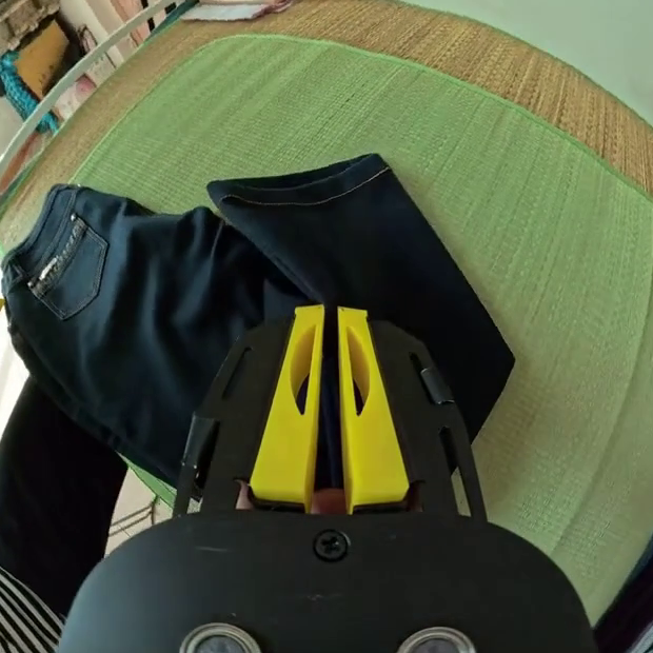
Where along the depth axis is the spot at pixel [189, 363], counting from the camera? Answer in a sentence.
The camera is separated from the spot at pixel [189, 363] by 0.28 m.
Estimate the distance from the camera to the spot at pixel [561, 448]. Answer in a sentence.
From the lens, the spot at pixel [561, 448] is about 0.23 m away.
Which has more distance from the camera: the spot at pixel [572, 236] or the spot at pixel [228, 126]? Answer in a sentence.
Between the spot at pixel [228, 126] and the spot at pixel [572, 236], the greater distance from the camera belongs to the spot at pixel [228, 126].
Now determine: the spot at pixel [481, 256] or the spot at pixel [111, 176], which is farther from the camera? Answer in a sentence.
Of the two, the spot at pixel [481, 256] and the spot at pixel [111, 176], the farther is the spot at pixel [111, 176].
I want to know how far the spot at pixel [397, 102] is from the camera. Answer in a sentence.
In camera coordinates, the spot at pixel [397, 102] has a depth of 0.34 m.
